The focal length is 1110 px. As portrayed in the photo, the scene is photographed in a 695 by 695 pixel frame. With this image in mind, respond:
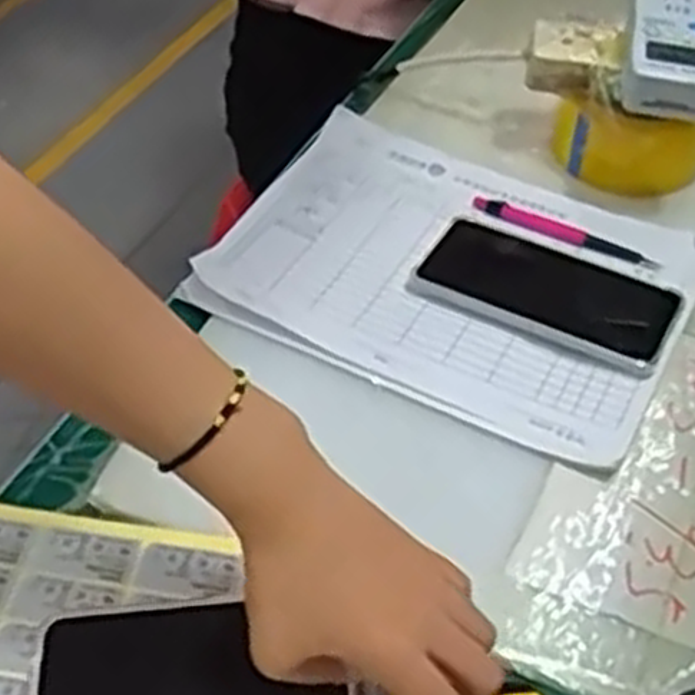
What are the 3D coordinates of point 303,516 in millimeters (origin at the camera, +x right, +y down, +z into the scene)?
(-18, 71, 473)

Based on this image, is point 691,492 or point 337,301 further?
point 337,301

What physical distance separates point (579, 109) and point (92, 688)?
485 millimetres

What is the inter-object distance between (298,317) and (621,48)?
0.985ft

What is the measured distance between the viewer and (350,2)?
962 mm

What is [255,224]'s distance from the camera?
29.53 inches

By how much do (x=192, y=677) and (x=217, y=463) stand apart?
13.7 centimetres

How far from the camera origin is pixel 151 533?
1.933 ft

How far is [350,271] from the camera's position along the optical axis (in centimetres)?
72.2

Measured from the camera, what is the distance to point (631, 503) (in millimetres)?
596

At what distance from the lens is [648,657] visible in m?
0.54

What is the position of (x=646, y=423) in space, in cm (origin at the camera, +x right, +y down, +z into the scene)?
(17.4, 4.4, 63.6)

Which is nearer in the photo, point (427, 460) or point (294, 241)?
point (427, 460)

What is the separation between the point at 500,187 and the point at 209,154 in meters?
0.87

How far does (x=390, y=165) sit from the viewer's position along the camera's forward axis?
2.576 ft

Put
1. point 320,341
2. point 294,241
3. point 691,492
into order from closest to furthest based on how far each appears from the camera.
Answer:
point 691,492 → point 320,341 → point 294,241

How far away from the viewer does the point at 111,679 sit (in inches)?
21.20

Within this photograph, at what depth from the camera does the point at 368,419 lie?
2.098ft

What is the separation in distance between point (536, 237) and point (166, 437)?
1.231 feet

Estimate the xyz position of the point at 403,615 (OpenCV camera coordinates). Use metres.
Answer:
(0.024, 0.113, 0.476)

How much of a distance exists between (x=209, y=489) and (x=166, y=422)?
42 millimetres

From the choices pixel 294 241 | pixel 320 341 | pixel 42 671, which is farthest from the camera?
pixel 294 241
